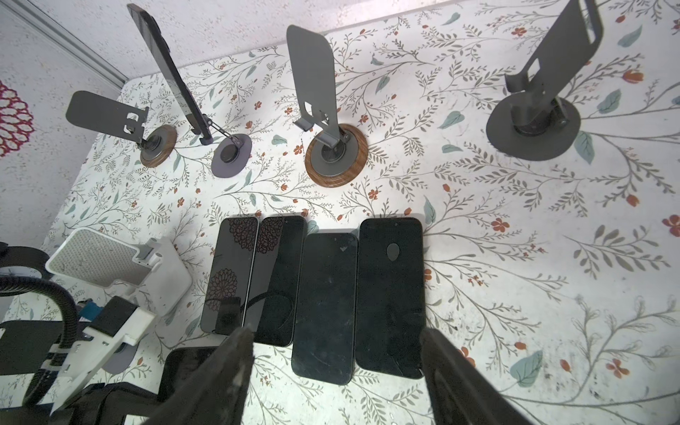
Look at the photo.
The grey phone stand at pixel (336, 157) is at a depth of 323 mm.
I need to move sideways to line up with the grey phone stand at pixel (336, 157), and the move is 2 mm to the right.
